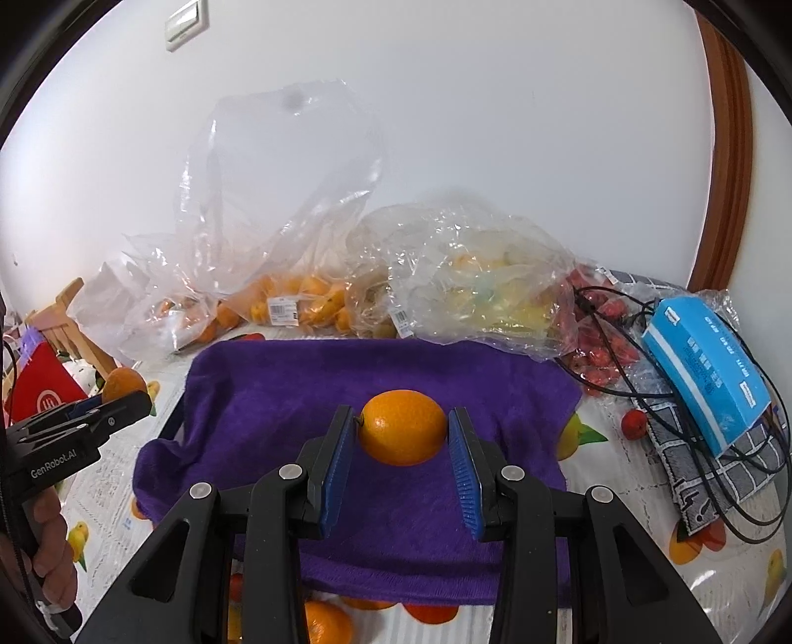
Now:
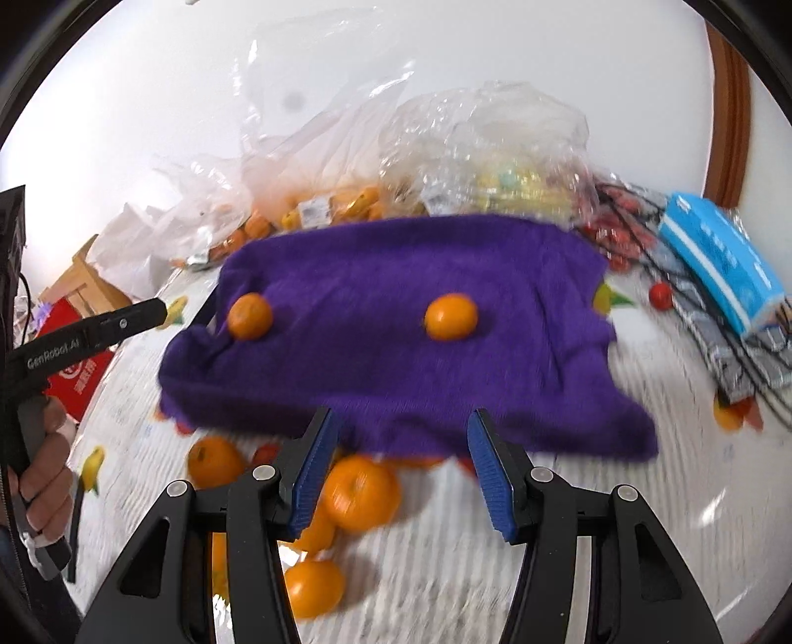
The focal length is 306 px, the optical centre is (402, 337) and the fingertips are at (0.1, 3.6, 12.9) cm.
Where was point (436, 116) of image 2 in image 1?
[408, 233]
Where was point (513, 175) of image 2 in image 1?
[488, 301]
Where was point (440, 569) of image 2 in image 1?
out of view
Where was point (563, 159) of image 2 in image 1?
[543, 289]
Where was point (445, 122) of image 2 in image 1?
[417, 241]
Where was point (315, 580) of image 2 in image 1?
out of view
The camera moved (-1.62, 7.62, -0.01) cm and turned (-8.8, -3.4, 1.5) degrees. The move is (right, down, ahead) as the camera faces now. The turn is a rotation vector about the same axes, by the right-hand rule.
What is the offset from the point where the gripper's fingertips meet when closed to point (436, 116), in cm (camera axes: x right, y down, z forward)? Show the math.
Same point in image 1: (408, 233)
Lens distortion: too large to triangulate
Depth ≈ 20.4 cm
Right of the camera ≈ 2.9 cm
Down from the camera ≈ -18.4 cm
Offset = (right, down, depth) - fingertips = (2.9, -18.4, 20.4) - (0.1, 3.6, 12.9) = (2.8, -22.0, 7.5) cm
Would closing now pinch that exact spot? no
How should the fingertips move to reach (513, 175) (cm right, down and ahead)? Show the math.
Same point in image 1: (488, 301)
Lens distortion: too large to triangulate
Depth ≈ 23.7 cm
Right of the camera ≈ 10.2 cm
Down from the camera ≈ -14.8 cm
Offset = (right, down, depth) - fingertips = (10.2, -14.8, 23.7) - (0.1, 3.6, 12.9) = (10.1, -18.4, 10.8) cm
Would closing now pinch that exact spot? no
